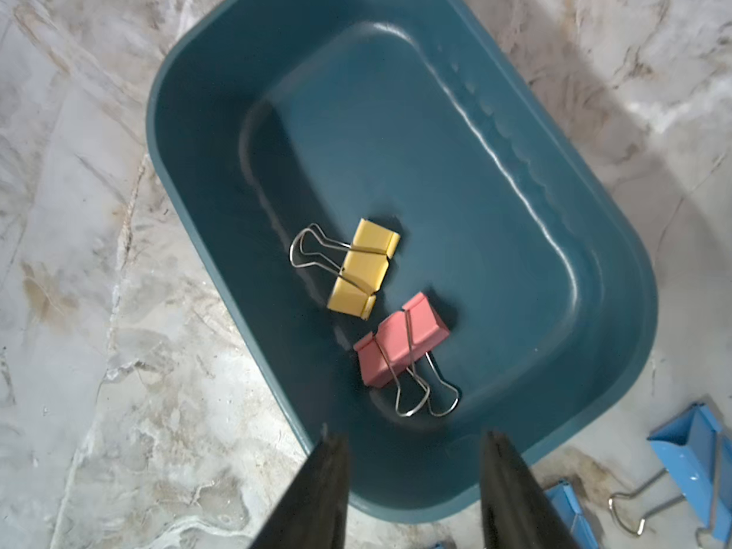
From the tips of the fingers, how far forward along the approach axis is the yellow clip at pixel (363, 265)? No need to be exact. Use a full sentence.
Only counting the approach direction, the yellow clip at pixel (363, 265) is forward of the fingertip plane by 13 centimetres.
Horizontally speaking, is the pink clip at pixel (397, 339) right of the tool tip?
No
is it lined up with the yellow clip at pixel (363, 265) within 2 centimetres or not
No
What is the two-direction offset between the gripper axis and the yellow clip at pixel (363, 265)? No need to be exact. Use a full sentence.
To line the gripper up with the yellow clip at pixel (363, 265) in its own frame, it should move 3 centimetres left and 3 centimetres down.
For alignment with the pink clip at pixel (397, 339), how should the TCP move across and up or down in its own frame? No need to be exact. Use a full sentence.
In the end effector's frame, pointing the fingers straight at the pink clip at pixel (397, 339) calls for a shift of 1 centimetre left and 6 centimetres down.
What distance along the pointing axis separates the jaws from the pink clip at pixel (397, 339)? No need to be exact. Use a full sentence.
The gripper's remaining advance to be level with the pink clip at pixel (397, 339) is 11 centimetres.
